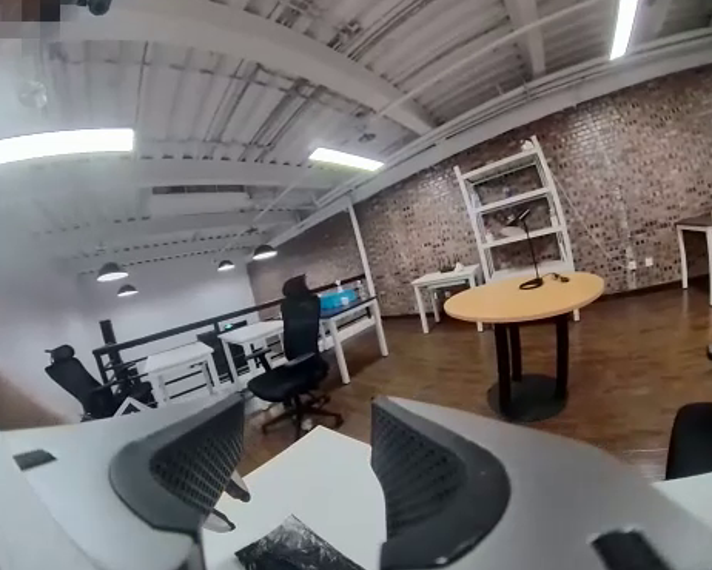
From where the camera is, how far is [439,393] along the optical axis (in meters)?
1.826

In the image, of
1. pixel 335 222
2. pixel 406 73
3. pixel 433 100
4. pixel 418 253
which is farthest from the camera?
pixel 335 222

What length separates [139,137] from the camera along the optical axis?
1413 millimetres

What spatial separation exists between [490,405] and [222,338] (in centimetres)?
261.4

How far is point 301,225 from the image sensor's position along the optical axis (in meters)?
5.288

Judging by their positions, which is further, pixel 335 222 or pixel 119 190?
pixel 335 222

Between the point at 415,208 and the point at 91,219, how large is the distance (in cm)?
535.5

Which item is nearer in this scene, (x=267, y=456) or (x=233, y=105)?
(x=267, y=456)

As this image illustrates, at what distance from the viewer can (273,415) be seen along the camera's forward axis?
190.9 centimetres

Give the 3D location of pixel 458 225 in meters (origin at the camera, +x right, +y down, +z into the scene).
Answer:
(1.565, -0.874, 3.431)

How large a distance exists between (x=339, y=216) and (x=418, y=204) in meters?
1.719

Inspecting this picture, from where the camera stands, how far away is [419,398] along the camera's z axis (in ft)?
6.002

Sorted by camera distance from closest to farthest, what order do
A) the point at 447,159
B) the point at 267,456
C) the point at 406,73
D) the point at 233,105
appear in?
1. the point at 267,456
2. the point at 233,105
3. the point at 406,73
4. the point at 447,159

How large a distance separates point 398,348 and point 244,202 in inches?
125.59

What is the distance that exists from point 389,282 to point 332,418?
2.954m

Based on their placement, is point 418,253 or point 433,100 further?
point 418,253

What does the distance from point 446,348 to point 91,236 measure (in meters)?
5.538

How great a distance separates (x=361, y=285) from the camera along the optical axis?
9.250 feet

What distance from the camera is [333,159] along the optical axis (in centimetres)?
241.8

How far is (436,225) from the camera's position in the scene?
363.4 centimetres

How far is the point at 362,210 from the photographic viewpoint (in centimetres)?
440.3

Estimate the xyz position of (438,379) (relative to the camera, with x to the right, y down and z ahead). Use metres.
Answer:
(0.761, 0.845, 2.037)

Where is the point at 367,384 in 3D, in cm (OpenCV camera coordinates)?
(13.7, 99.2, 226.4)
